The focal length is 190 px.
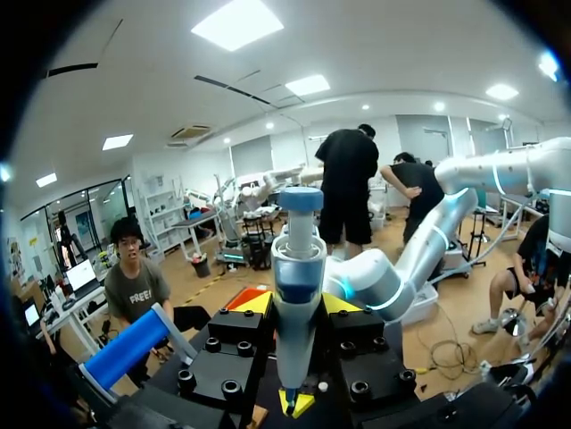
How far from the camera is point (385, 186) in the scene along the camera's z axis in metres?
3.428

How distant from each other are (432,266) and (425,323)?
1314mm

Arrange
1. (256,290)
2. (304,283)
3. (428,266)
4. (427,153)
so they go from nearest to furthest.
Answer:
(304,283), (428,266), (256,290), (427,153)

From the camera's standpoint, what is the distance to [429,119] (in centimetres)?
352.4

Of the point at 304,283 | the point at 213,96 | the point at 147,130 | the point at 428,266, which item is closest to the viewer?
the point at 304,283

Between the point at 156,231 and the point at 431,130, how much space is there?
5.322 meters

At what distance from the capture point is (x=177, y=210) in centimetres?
431.0

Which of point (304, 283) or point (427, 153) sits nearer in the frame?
point (304, 283)

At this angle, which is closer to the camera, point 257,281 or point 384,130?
point 257,281

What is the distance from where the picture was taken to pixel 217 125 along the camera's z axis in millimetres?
3472

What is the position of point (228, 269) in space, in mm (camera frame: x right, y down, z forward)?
(-1008, 696, 2718)

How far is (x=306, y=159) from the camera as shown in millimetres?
5156

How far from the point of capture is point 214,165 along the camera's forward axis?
5.516m

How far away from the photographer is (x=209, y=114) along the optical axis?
9.080 feet

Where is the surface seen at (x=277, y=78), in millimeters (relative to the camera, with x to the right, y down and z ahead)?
(-245, -1999, 2033)

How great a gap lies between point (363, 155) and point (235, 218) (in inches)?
95.00

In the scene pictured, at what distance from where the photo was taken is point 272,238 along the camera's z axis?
2.773m

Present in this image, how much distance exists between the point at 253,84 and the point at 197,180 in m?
3.708

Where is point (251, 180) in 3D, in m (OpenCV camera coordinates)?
(-1.397, -1.398, 5.846)

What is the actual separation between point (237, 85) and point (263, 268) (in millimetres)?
2643

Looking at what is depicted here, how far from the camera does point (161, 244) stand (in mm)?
3647

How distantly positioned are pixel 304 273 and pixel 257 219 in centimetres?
233.7
